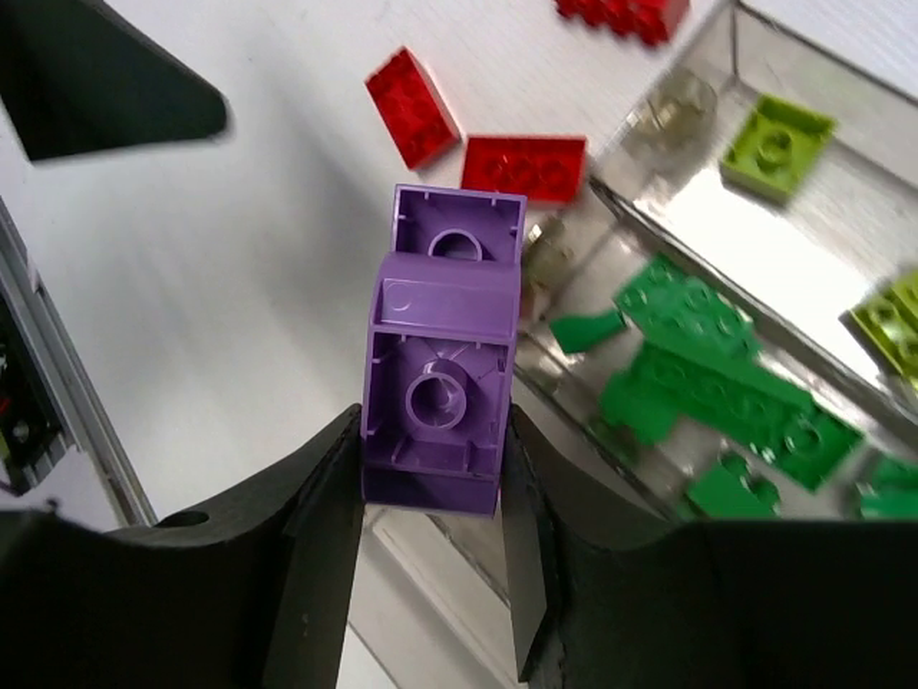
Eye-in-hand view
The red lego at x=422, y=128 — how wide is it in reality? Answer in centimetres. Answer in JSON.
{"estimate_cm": 3.4}

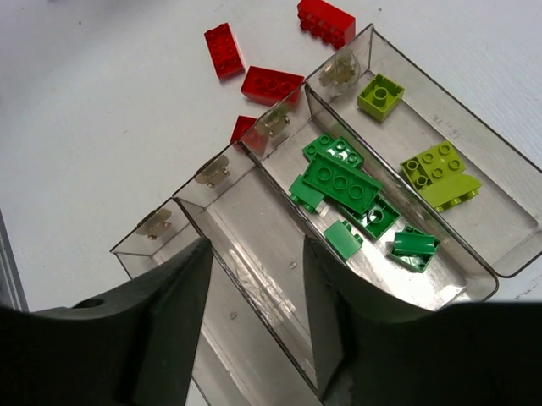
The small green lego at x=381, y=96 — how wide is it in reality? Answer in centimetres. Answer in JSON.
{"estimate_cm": 3.6}

